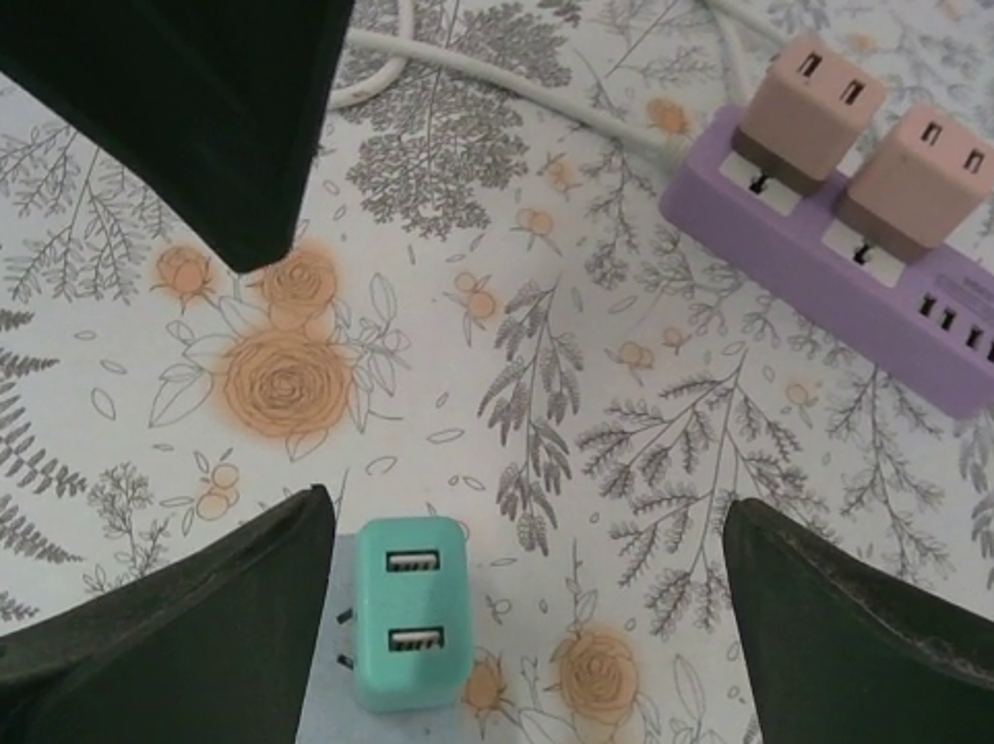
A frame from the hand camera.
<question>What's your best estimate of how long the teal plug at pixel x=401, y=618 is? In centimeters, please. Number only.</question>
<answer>4.4</answer>
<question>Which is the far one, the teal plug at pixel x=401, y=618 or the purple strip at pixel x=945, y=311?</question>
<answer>purple strip</answer>
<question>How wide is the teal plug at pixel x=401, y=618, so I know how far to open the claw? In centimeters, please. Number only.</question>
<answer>2.6</answer>
